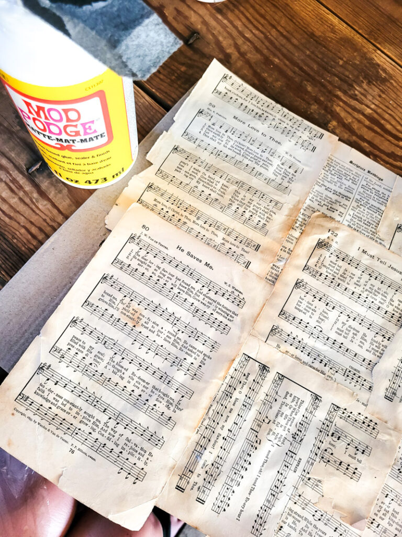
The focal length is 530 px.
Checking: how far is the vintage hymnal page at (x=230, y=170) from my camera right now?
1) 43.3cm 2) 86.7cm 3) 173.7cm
1) 43.3cm

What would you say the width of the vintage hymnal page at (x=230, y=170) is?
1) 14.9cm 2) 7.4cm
1) 14.9cm

